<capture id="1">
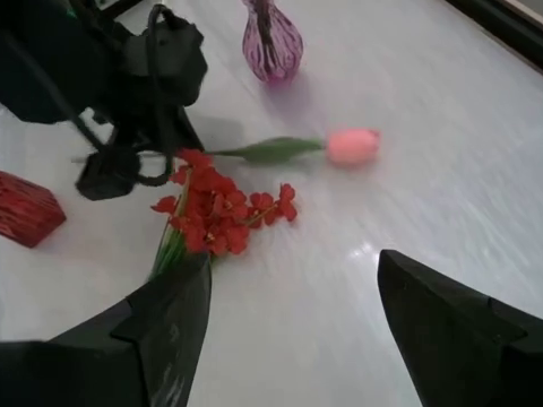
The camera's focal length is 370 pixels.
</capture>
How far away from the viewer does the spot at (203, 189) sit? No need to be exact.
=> ~33 cm.
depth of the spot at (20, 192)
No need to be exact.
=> ~36 cm.
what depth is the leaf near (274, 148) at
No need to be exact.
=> ~38 cm.
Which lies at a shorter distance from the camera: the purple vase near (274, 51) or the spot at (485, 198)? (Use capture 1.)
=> The spot at (485, 198).
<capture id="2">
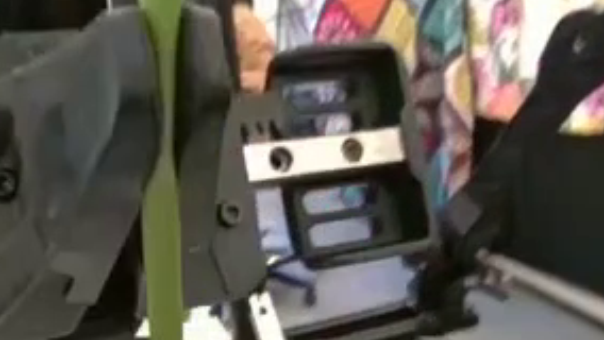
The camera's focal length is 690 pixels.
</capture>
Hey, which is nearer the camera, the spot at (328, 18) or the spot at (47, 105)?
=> The spot at (47, 105).
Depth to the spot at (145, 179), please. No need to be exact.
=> ~10 cm.
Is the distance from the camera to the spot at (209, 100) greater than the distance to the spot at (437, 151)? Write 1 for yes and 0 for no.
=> 0
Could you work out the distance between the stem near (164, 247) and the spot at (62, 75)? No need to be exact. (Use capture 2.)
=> ~3 cm.
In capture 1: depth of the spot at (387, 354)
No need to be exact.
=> ~28 cm.
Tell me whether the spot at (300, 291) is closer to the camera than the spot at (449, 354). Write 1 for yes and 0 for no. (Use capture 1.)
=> 0
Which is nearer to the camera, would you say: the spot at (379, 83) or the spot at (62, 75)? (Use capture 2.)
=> The spot at (62, 75).
